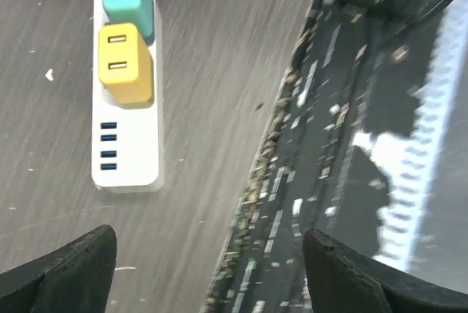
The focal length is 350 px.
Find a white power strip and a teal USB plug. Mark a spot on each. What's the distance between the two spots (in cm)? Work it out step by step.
White power strip: at (136, 176), depth ≈ 25.1 cm
Teal USB plug: at (138, 16), depth ≈ 22.3 cm
Gap across the image ≈ 10.3 cm
Depth gap = 25.1 - 22.3 = 2.8 cm
Straight-line distance = sqrt(gap across the image^2 + depth gap^2) = sqrt(10.3^2 + 2.8^2) = 10.7 cm
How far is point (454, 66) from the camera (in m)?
0.291
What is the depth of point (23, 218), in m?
0.278
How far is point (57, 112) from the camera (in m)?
0.289
